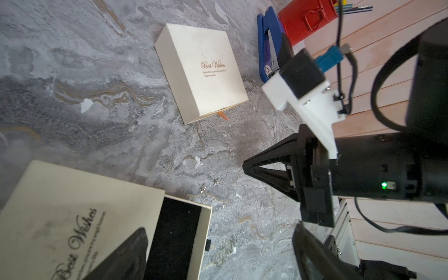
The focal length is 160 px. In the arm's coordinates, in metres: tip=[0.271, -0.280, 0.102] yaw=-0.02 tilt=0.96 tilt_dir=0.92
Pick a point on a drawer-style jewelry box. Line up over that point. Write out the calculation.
Drawer-style jewelry box: pixel (72, 206)
Where the gripper would land: (169, 215)
Gap right in the picture ≈ -0.070 m
Gap up in the picture ≈ 0.015 m
Picture right, in the arm's axes = (cos(yaw), sin(yaw)) = (cos(-0.02), sin(-0.02)) = (1.000, -0.020)
Picture up, in the arm's axes = (-sin(yaw), cos(yaw)) = (0.020, 1.000)
Move = gap right · picture right + gap up · picture up = -0.070 · (1.000, -0.020) + 0.015 · (0.020, 1.000) = (-0.070, 0.016) m
New position = tip + move = (0.271, -0.280) + (-0.070, 0.016) = (0.201, -0.264) m
Length of the move = √((-0.070)² + 0.016²) = 0.072 m
Lined up already (within 0.02 m)? 0.072 ≥ 0.02, so no
